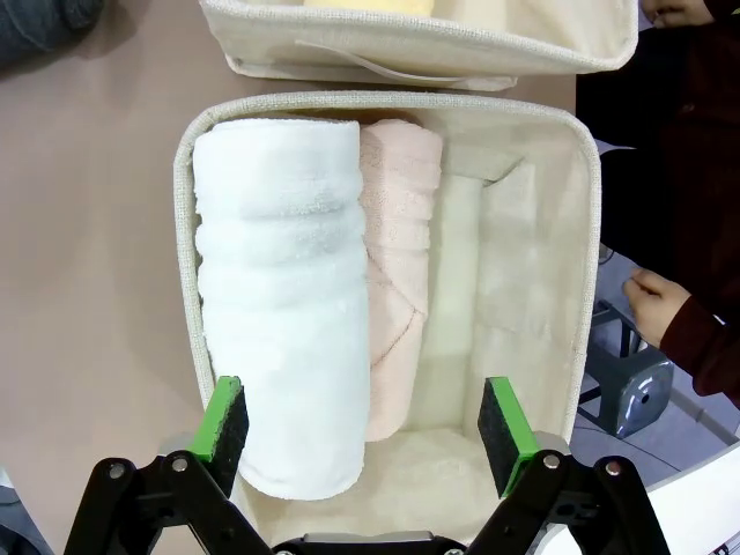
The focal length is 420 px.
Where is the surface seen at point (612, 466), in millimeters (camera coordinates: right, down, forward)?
(60, 45, 86)

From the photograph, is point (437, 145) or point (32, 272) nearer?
point (437, 145)

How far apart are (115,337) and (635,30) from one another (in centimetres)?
41.5

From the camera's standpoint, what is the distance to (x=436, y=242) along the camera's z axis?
32.0 cm

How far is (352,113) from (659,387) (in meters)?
1.28

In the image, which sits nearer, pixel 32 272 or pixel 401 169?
pixel 401 169

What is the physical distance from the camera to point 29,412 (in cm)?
29.8

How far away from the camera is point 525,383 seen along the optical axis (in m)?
0.29

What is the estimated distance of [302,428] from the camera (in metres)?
0.19

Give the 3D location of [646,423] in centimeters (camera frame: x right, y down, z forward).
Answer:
(86.7, 43.8, 107.4)

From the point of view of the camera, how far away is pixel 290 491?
20.9 cm

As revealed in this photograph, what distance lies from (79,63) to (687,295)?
61.1cm

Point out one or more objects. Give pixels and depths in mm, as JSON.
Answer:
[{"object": "cream canvas basket", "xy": [584, 231], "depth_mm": 227}]

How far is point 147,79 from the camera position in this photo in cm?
24.8

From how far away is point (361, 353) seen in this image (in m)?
0.20

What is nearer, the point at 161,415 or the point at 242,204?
the point at 242,204

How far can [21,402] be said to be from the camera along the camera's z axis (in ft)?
0.96

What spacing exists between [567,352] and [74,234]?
36.9 centimetres
